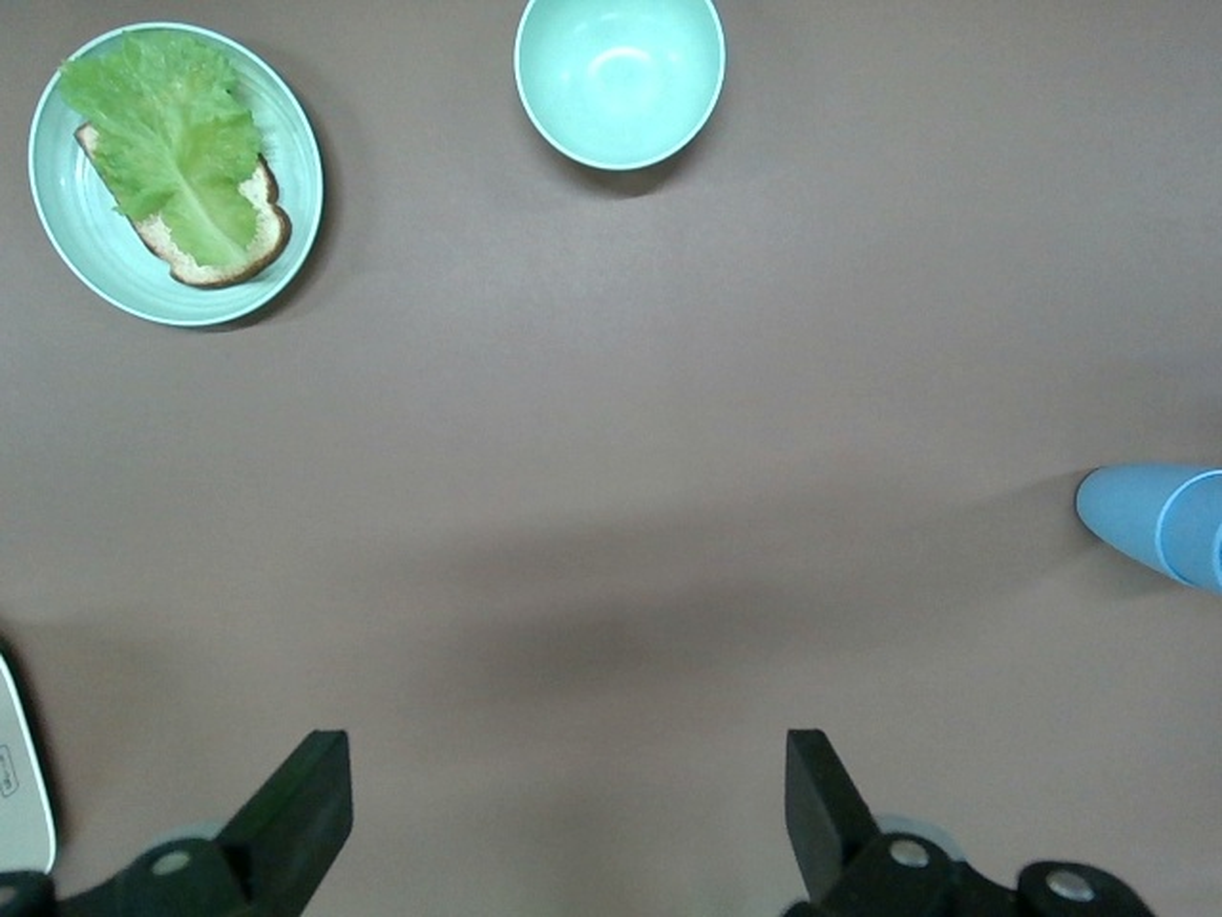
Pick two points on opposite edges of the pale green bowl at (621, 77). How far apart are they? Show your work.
Real span ≈ 13.2 cm
Opposite edges: (518, 85), (720, 85)
Apparent span = 720 − 518 = 202 px
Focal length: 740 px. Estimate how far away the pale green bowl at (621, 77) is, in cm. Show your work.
Distance = focal length × real span ÷ apparent span = 740 × 13.2 ÷ 202 = 48.4 cm
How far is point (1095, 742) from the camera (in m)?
0.599
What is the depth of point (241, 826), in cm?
11.6
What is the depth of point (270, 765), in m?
0.599
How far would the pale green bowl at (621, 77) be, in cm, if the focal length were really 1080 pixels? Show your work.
Distance = focal length × real span ÷ apparent span = 1080 × 13.2 ÷ 202 = 70.6 cm
